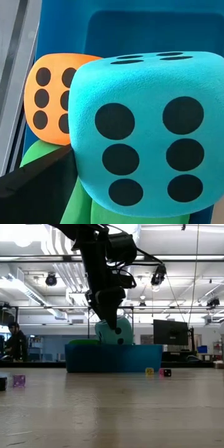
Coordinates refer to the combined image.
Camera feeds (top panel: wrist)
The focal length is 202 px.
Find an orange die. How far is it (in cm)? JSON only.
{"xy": [47, 96], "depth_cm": 17.3}
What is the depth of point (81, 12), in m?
0.24
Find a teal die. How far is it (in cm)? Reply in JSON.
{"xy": [83, 155], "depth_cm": 9.3}
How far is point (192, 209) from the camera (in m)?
0.10
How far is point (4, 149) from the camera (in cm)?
141.7
